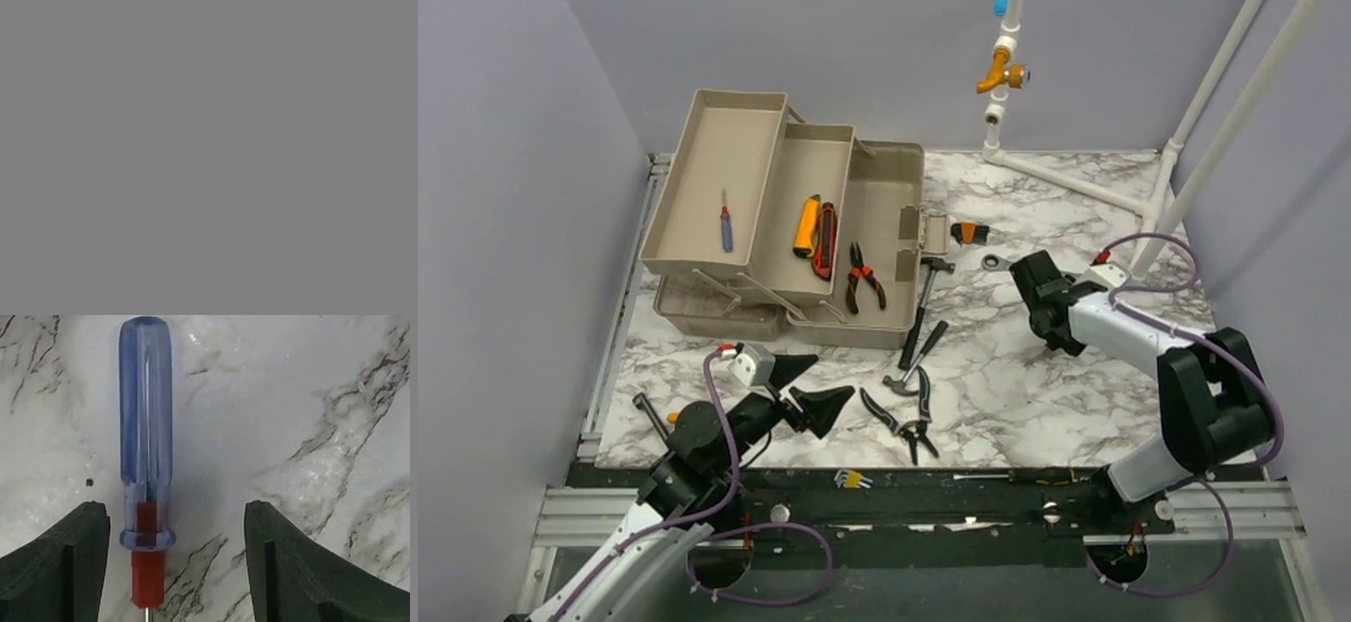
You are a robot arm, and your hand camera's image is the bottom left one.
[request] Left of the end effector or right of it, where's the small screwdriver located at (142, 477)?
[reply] Going by the photo, left.
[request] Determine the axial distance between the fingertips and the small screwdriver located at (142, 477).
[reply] Approx. 0.9in.
